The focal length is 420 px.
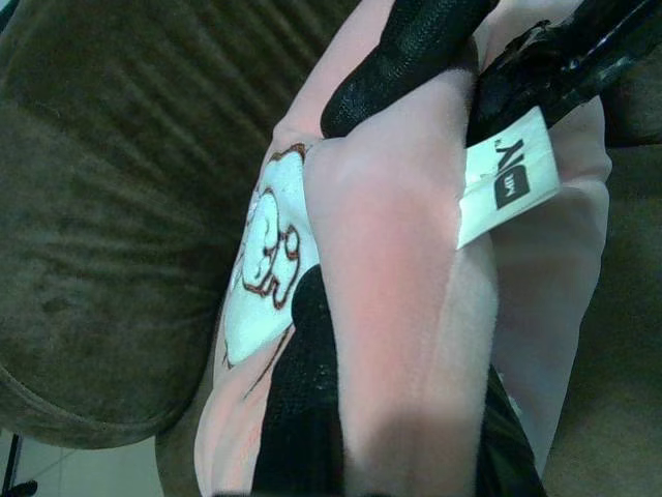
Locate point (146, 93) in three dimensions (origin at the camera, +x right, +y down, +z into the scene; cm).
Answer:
(-21.1, -17.3, 47.1)

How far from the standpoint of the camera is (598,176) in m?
0.148

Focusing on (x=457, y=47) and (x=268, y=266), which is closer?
(x=457, y=47)

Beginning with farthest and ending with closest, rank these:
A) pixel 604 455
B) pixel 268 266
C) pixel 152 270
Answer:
pixel 152 270 > pixel 604 455 > pixel 268 266

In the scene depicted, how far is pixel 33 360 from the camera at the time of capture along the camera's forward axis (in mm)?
441

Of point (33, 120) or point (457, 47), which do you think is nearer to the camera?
point (457, 47)

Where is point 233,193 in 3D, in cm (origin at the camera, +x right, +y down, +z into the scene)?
(-13.2, -7.2, 55.1)

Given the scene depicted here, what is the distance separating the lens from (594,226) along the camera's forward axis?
129mm

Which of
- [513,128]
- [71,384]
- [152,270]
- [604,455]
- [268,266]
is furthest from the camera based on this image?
[152,270]

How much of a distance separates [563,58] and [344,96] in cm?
4.3

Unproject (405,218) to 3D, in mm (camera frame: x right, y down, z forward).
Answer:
(10, -4, 62)

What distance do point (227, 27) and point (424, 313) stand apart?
48.0 cm

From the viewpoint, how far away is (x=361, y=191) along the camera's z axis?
2.63 inches

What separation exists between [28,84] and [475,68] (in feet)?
1.784

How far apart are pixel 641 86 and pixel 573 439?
29.5cm

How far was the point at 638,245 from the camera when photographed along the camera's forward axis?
1.179 feet

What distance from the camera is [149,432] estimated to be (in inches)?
20.83

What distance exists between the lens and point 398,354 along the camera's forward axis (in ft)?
0.186

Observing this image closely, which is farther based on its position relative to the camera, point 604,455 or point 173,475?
point 173,475

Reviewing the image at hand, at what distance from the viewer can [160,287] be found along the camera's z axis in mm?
537

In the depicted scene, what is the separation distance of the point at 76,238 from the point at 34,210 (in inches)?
1.96

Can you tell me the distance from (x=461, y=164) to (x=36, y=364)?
520mm

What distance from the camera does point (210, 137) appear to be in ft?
1.651
